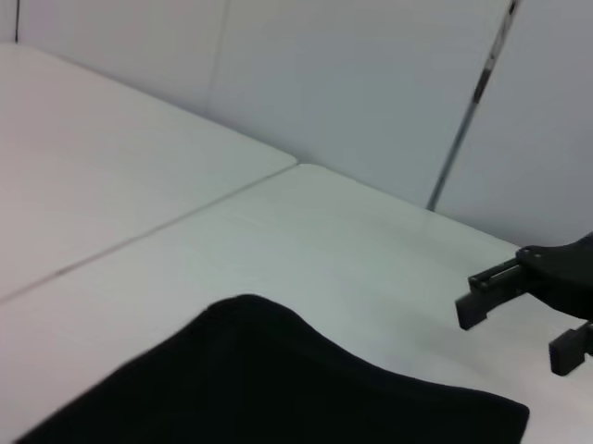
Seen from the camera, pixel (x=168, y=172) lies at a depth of 0.669 m.
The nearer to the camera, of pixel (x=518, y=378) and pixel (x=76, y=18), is pixel (x=518, y=378).
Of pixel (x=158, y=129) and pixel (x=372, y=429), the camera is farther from pixel (x=158, y=129).
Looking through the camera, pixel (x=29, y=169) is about 0.579 m away.
